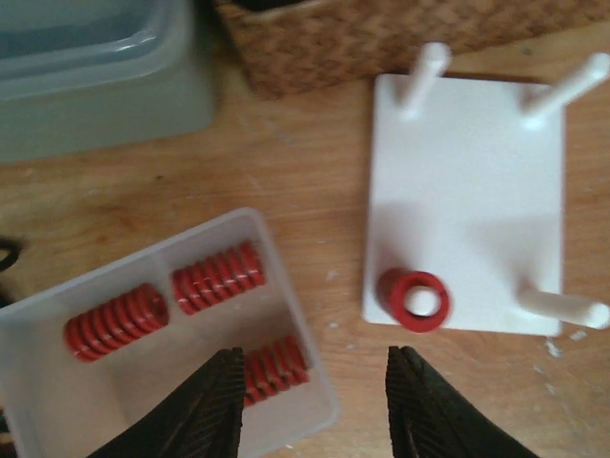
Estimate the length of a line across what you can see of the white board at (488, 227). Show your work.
Physical size ~ 15.9 cm
Edge pixels: (485, 330), (494, 81)
Size in the image = sqrt((494 - 485)**2 + (330 - 81)**2) = 249 px
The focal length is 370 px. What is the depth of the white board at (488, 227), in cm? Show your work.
Depth = focal length * physical size / size in the image = 370 * 15.9 / 249 = 23.6 cm
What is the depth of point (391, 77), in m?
0.240
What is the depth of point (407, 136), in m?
0.237
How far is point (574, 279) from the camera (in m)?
0.242
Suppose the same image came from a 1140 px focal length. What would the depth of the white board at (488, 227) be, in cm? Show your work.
Depth = focal length * physical size / size in the image = 1140 * 15.9 / 249 = 72.8 cm
